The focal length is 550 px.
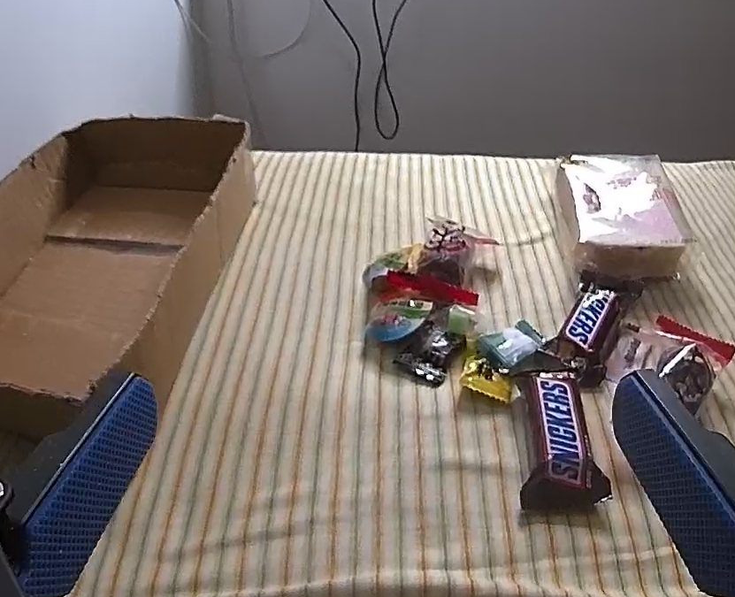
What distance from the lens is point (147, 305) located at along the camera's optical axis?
1.048 feet

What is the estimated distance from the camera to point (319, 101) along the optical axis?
758 mm

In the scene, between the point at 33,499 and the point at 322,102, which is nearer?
the point at 33,499

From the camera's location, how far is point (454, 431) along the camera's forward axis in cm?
26.0

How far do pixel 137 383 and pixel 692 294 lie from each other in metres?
0.351

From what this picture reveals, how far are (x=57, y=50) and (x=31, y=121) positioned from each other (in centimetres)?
7.2

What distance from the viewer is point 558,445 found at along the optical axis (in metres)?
0.229

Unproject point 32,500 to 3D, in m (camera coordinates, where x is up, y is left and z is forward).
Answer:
(-0.032, 0.050, 0.067)

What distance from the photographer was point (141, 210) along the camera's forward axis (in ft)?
1.296

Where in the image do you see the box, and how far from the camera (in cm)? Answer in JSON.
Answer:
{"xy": [70, 266], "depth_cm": 34.4}

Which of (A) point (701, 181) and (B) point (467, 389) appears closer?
(B) point (467, 389)

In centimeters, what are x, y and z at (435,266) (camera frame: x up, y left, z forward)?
(1.8, -4.0, 31.5)

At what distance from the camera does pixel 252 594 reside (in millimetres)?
198

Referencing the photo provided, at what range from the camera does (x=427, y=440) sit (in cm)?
25.6

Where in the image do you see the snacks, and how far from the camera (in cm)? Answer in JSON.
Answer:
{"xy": [450, 328], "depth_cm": 29.8}

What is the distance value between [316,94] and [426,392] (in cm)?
59.5

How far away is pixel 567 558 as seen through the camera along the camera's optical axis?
0.206 meters

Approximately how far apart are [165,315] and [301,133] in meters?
0.601

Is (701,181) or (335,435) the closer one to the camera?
(335,435)
